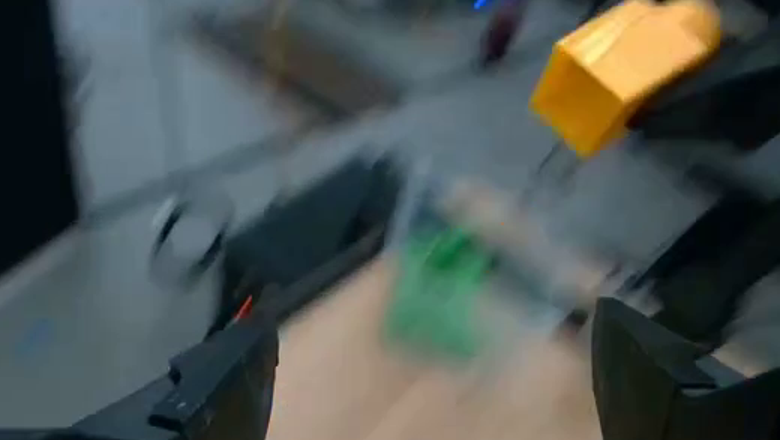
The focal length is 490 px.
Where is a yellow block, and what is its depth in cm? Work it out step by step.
Pixel: (647, 39)
Endpoints: (591, 21), (655, 91)
Size in pixels = sqrt((655 - 591)^2 + (91 - 21)^2) = 95 px
True size ≈ 3.4 cm
Depth = focal length * true size / size in pixels = 490 * 3.4 / 95 = 17.5 cm
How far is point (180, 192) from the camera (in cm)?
195.5
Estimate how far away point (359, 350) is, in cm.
58.1
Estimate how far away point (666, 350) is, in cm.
7.9
